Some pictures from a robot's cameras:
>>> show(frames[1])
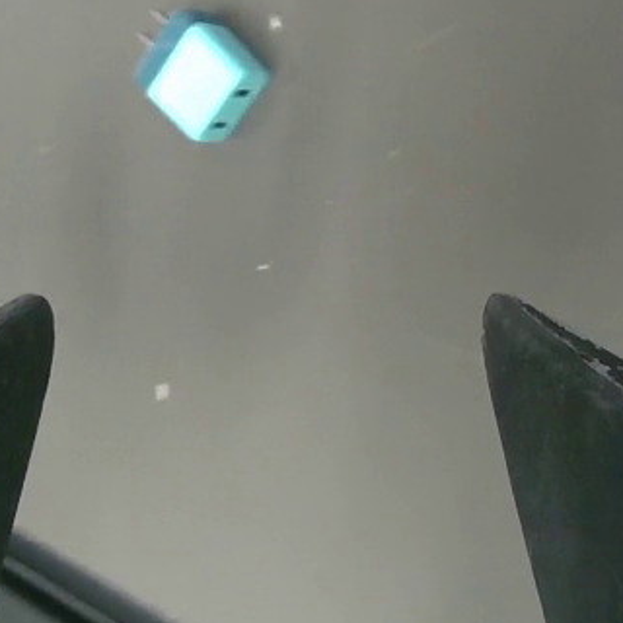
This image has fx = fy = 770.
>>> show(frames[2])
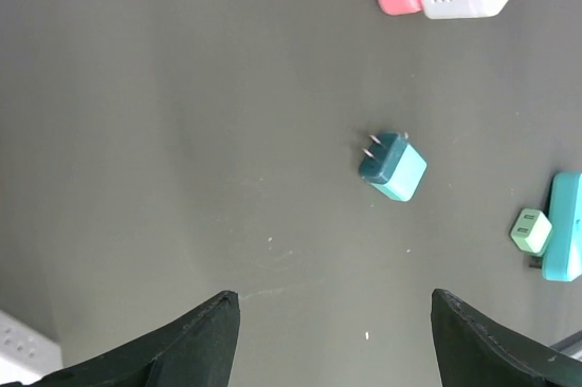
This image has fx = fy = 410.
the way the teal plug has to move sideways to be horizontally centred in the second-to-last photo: right.
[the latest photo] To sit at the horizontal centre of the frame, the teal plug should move left.
